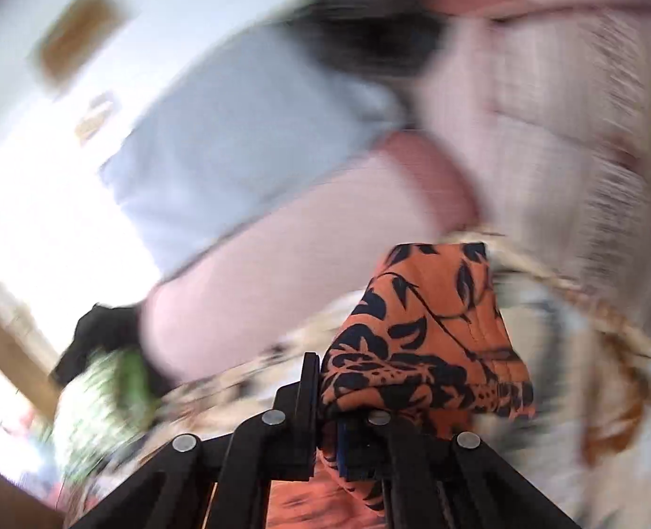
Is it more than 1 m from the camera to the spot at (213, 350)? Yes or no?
No
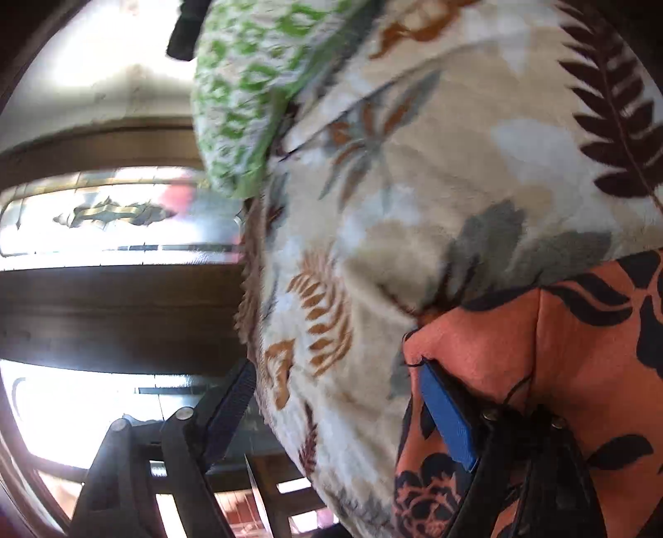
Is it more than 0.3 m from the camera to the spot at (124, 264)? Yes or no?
Yes
